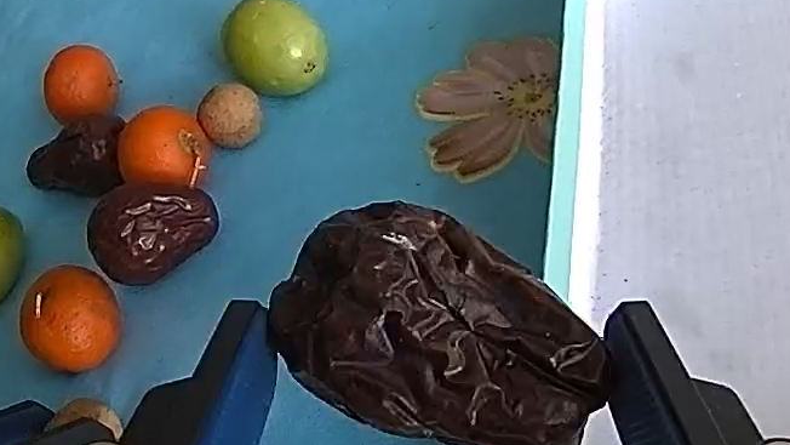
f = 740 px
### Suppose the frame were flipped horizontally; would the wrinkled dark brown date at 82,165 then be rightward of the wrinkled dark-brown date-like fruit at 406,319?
Yes

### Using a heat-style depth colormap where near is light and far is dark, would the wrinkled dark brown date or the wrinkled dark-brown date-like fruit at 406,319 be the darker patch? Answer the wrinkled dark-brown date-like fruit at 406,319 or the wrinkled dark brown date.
The wrinkled dark brown date

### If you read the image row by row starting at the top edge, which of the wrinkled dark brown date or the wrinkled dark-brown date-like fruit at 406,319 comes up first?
The wrinkled dark brown date

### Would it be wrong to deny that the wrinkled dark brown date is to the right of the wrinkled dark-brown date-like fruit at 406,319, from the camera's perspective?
No

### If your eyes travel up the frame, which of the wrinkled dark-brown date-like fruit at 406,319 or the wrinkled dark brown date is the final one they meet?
The wrinkled dark brown date

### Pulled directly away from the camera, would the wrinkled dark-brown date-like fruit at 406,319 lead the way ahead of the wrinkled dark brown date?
No

